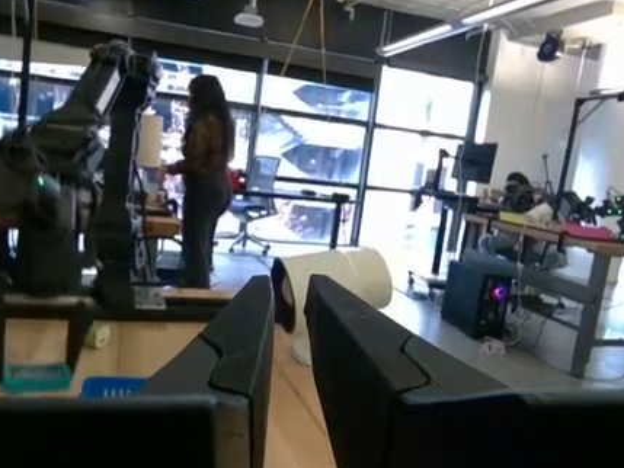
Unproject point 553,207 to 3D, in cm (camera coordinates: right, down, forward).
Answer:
(170.2, -19.5, 359.4)

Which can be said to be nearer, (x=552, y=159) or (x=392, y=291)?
(x=392, y=291)

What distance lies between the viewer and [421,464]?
0.189 feet

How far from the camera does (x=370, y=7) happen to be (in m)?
4.562

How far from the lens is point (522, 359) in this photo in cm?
315.7

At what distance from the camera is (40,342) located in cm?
59.3

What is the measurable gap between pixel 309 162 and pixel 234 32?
54.25 inches

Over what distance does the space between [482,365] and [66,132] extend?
115.00 inches

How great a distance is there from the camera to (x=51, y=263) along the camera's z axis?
0.432m

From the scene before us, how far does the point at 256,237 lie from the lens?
14.718 ft

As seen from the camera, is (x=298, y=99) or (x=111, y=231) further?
(x=298, y=99)

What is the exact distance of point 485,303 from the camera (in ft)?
11.057

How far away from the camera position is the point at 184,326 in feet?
2.405

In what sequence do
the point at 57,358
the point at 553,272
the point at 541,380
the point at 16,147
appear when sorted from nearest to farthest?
1. the point at 16,147
2. the point at 57,358
3. the point at 541,380
4. the point at 553,272

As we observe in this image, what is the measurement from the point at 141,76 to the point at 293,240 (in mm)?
3935

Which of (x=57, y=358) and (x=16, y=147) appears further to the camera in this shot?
(x=57, y=358)

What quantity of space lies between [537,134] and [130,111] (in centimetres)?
508.5

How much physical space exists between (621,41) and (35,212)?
18.753 ft

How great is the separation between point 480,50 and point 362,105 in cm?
135.7

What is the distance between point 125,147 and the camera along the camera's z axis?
0.681 metres

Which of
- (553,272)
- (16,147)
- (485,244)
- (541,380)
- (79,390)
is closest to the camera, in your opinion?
(16,147)

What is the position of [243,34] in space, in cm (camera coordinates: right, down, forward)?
(-62.8, -183.3, 424.8)

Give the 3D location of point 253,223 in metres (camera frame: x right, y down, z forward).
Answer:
(-0.559, -0.105, 4.465)
